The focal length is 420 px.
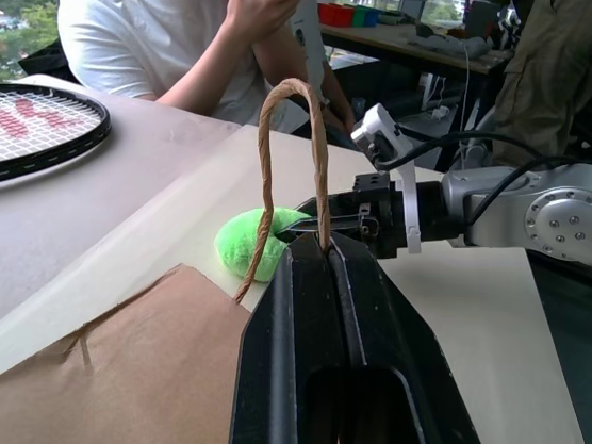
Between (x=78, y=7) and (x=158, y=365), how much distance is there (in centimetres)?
69.7

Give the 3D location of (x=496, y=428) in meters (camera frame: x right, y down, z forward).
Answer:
(0.117, 0.121, 0.244)

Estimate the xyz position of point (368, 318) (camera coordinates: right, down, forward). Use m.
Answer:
(0.011, 0.015, 0.065)

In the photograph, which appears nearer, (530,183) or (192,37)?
(530,183)

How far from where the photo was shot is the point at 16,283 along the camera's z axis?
0.28 metres

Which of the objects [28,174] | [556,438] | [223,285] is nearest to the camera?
[556,438]

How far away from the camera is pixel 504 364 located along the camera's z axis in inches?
11.28

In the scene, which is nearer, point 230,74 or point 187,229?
point 187,229

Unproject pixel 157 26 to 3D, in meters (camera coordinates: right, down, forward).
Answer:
(-0.251, -0.354, 0.749)

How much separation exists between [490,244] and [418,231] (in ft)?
0.18

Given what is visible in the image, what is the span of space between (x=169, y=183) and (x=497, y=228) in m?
0.30

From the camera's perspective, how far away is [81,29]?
68.7cm

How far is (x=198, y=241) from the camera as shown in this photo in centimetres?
35.7

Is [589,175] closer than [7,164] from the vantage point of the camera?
Yes

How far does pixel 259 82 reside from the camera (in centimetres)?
88.7

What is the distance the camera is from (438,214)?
0.998 ft

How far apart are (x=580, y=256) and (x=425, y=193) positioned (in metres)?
0.11

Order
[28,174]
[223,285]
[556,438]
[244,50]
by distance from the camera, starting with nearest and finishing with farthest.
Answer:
[556,438], [223,285], [28,174], [244,50]

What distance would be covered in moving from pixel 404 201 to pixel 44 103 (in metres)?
0.47

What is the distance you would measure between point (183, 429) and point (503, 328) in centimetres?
24.0

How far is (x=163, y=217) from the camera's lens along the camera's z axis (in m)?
0.38

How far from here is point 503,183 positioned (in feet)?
0.93

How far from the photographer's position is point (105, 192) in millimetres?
396
